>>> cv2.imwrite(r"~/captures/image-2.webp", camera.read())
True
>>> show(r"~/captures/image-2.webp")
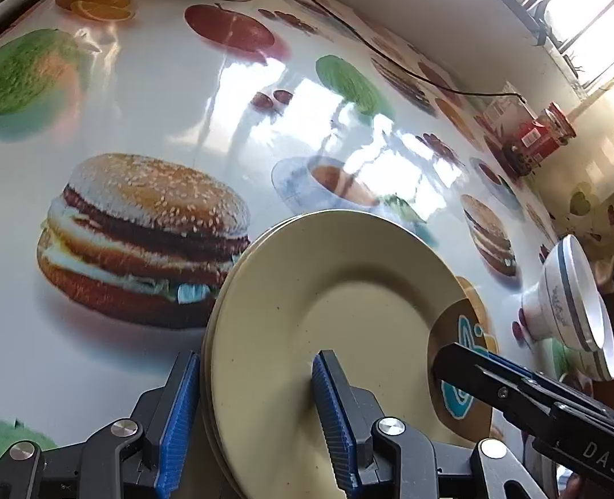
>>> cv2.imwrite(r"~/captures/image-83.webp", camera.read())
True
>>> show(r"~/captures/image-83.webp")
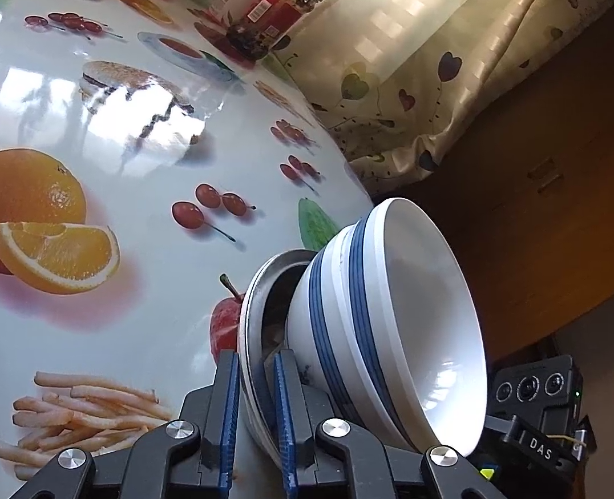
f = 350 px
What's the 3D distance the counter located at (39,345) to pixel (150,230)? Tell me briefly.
Estimated: 79 mm.
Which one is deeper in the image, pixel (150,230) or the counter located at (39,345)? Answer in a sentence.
Pixel (150,230) sits farther back.
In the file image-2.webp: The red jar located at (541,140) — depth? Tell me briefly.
Close to 444 mm.
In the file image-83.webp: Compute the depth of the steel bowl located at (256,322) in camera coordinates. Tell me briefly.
123 mm.
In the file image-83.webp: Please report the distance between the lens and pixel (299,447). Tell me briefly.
Depth: 71 mm.
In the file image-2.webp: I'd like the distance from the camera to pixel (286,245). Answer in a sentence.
I'd estimate 134 mm.
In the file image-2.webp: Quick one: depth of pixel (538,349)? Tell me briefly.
Somewhere near 291 mm.
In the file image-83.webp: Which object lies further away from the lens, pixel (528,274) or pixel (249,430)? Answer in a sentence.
Pixel (528,274) is more distant.
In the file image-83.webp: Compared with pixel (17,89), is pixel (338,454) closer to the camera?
Yes.
